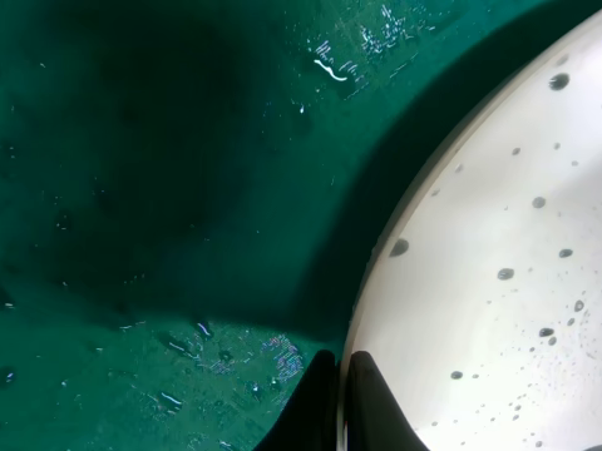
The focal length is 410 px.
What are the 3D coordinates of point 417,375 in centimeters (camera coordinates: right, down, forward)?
(3.2, 4.1, 10.8)

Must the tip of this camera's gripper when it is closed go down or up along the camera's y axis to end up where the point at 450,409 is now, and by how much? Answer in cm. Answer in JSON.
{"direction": "down", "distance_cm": 2.0}

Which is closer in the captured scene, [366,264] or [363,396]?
[363,396]

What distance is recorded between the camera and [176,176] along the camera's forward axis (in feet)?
0.282

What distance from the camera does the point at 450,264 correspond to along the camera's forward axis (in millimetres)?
98

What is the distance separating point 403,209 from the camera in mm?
92

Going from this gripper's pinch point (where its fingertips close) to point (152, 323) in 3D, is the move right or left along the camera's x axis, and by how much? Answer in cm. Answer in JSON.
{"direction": "left", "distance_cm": 4.3}

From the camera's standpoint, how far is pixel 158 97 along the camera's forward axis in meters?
0.080

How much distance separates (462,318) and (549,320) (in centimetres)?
2.8

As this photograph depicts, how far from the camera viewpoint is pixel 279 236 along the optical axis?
3.69 inches

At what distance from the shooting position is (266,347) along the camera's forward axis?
0.343 ft

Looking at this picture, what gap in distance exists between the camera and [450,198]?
0.301 ft

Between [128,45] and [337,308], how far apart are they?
0.236 feet

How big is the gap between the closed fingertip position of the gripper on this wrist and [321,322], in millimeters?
13

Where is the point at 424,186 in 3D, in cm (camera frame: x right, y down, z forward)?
(2.8, -0.9, 9.0)

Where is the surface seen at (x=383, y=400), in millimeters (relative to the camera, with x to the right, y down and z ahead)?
(14, 30, 68)

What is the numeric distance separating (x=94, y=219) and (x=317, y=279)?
5.0 centimetres

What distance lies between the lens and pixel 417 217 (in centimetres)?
9.2

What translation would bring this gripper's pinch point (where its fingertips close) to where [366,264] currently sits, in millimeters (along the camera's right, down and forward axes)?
(7, -24, 4)

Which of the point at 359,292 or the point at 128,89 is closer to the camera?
the point at 128,89

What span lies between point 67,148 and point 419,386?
101 mm

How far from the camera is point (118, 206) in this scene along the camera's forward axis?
87 mm

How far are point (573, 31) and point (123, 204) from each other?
0.103 m

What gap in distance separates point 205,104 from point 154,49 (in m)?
0.013
